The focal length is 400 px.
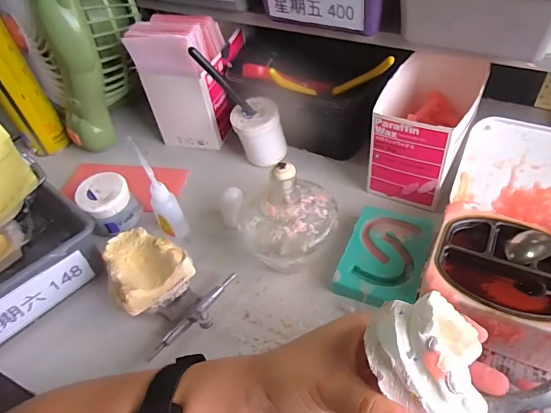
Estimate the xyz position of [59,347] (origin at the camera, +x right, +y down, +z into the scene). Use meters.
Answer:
(-0.195, 0.129, 0.381)

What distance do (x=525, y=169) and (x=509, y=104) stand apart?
23.5cm

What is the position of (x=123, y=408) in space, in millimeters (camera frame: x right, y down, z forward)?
(-94, 127, 257)

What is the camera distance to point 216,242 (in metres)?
0.438

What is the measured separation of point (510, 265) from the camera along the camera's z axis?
311 millimetres

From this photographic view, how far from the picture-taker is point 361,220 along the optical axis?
0.402 metres

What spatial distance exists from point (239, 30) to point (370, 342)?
0.493 m

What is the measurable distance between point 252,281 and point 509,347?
8.97 inches

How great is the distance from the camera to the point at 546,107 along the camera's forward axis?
1.749ft

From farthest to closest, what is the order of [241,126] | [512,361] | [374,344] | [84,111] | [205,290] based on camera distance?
1. [84,111]
2. [241,126]
3. [205,290]
4. [512,361]
5. [374,344]

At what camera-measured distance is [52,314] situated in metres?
0.389

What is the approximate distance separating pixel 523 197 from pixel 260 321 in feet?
0.909

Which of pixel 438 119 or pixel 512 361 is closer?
pixel 512 361

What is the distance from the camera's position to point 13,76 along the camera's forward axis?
0.526 metres

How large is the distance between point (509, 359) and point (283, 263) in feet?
0.692

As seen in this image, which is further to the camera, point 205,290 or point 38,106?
point 38,106

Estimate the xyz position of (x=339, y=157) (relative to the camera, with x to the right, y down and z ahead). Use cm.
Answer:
(8.2, -6.1, 50.6)

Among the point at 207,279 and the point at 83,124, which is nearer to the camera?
the point at 207,279

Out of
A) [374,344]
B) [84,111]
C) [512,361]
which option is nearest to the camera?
[374,344]

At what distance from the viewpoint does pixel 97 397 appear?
26.8 centimetres

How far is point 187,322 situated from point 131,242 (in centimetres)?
8.9

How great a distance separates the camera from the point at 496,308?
0.281m

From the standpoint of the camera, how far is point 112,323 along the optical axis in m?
0.373
